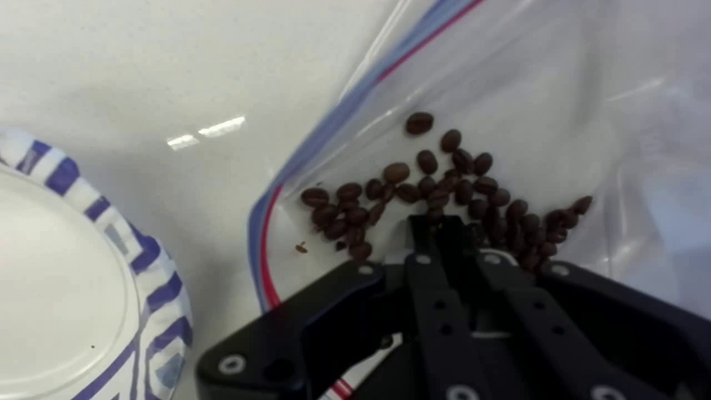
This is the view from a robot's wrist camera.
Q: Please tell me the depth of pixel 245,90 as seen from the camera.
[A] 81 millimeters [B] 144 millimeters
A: [B]
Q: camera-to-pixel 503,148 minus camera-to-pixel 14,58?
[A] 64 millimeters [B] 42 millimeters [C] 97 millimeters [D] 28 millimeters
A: [B]
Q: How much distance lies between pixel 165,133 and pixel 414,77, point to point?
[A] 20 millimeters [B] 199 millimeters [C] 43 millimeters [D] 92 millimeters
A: [D]
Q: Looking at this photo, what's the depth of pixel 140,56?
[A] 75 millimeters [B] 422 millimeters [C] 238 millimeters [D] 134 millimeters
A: [D]
